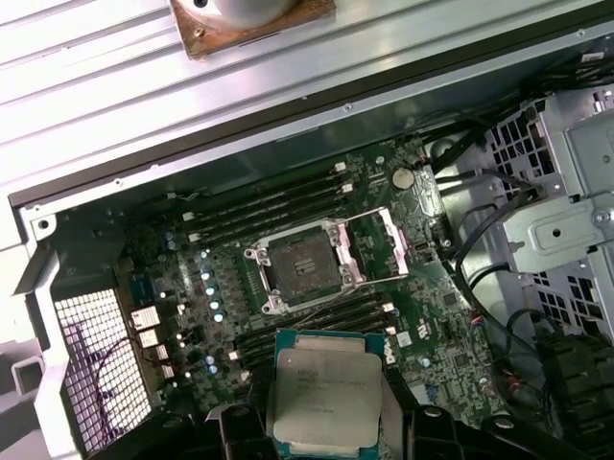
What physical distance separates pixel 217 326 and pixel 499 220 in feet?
0.858

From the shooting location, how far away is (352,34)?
0.383 m

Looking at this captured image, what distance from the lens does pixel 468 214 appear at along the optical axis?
14.62 inches

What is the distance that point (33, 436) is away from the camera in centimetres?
38.2

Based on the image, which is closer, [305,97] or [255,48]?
[305,97]

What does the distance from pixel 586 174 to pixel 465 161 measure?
0.114 m

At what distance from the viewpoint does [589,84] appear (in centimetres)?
26.1

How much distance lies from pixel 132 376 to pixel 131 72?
11.66 inches

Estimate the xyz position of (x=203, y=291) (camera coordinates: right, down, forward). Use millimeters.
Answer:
(-96, 55, 363)

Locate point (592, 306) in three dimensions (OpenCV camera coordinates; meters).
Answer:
(0.222, 0.056, 0.291)

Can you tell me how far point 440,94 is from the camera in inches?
9.46

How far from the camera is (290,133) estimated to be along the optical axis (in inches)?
8.51

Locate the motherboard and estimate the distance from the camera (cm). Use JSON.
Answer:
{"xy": [192, 287], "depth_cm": 36.4}

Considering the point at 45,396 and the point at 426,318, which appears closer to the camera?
the point at 45,396

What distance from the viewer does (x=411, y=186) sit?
0.361 meters

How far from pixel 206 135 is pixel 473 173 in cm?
27.2

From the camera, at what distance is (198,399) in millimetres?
363

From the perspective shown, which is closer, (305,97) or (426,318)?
(305,97)
